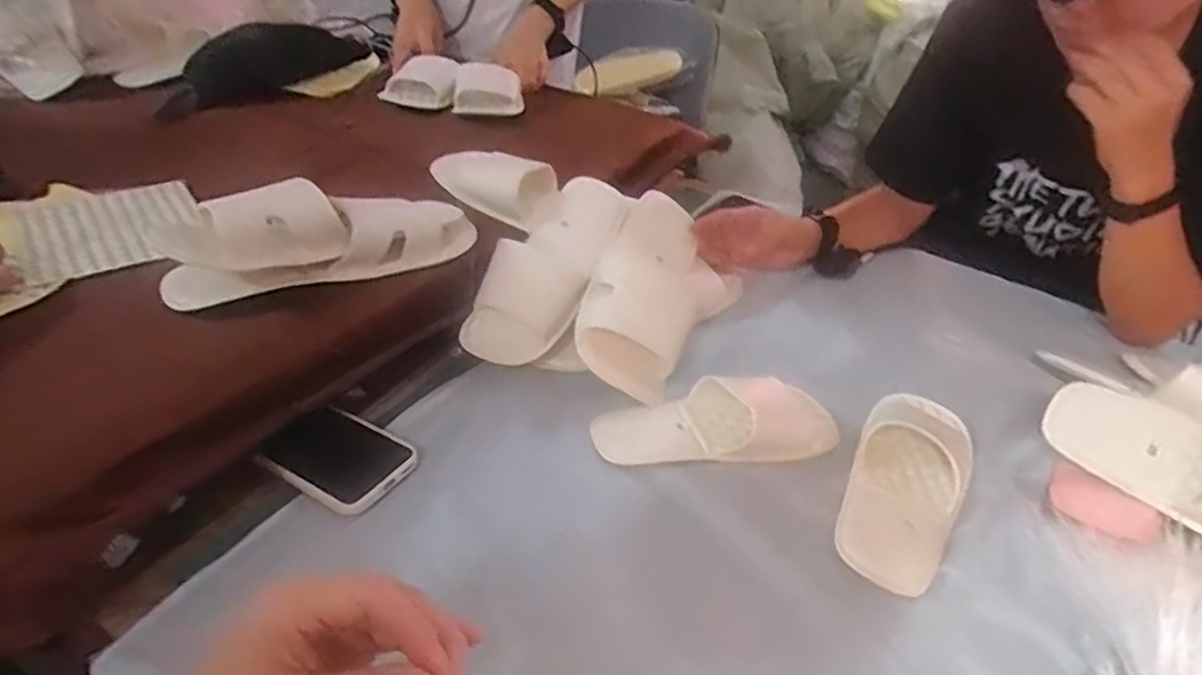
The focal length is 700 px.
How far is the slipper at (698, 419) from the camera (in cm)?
64.2
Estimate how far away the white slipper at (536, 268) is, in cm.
71.5
